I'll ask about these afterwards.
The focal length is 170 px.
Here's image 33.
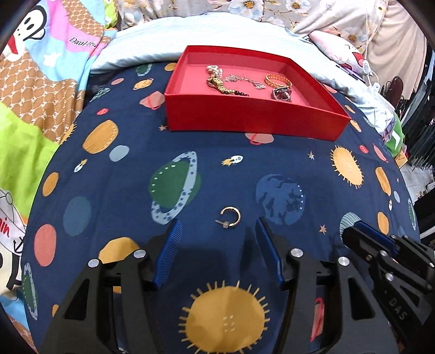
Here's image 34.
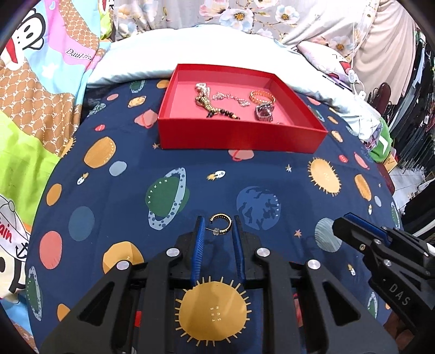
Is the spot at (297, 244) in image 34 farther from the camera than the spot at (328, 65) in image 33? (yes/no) No.
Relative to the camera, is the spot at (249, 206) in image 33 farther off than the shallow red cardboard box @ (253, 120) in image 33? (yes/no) No.
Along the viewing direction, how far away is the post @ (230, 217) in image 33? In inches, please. 5.4
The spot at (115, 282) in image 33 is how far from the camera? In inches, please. 2.4
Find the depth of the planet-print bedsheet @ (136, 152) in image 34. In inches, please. 7.9
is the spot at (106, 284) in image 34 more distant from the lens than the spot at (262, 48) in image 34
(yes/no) No.
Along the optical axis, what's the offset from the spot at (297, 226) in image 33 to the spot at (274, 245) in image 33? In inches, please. -2.1
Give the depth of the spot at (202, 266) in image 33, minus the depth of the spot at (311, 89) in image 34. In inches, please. -11.0
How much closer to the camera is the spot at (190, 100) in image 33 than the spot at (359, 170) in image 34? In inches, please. 4.0
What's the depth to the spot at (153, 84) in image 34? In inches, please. 12.8
